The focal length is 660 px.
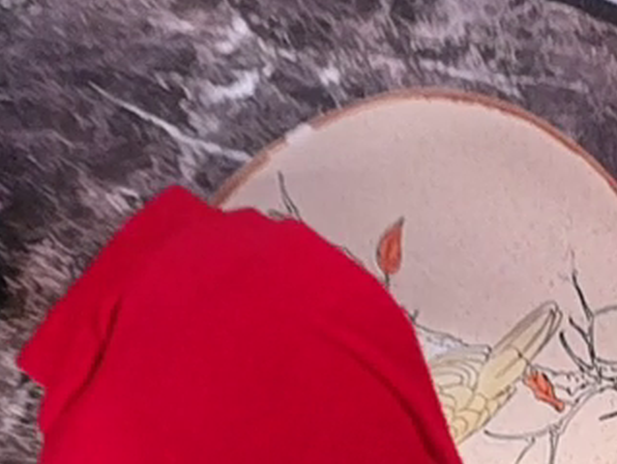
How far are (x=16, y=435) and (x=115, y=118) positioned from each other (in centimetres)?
12.5

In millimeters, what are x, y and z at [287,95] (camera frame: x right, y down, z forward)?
(-9, -55, 266)

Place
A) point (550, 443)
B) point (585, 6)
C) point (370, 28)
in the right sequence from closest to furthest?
point (550, 443)
point (370, 28)
point (585, 6)

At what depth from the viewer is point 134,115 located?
0.25 m

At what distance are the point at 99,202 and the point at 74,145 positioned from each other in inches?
1.03

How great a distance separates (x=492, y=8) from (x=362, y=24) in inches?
2.63

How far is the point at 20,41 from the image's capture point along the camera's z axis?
257 mm

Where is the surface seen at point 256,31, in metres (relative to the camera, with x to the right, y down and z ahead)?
(-0.023, -0.085, 0.273)

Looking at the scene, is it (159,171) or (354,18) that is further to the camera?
(354,18)

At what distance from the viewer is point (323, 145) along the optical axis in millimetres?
235

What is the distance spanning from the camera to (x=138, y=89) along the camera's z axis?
258 millimetres

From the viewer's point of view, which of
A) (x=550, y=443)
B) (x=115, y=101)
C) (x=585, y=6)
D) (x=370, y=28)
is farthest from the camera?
(x=585, y=6)

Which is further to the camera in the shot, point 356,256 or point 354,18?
point 354,18

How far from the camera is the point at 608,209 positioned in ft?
0.81

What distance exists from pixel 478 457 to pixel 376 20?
0.19 m

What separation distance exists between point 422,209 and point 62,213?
13.5cm

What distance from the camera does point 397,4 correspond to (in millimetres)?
290

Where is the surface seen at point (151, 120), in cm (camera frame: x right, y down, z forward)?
(-6.1, -4.4, 25.4)

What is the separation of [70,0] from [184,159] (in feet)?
0.31

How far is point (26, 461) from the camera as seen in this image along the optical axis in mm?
208

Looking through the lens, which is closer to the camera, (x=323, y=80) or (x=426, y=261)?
(x=426, y=261)

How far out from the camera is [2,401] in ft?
0.70

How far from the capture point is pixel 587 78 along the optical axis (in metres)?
0.29
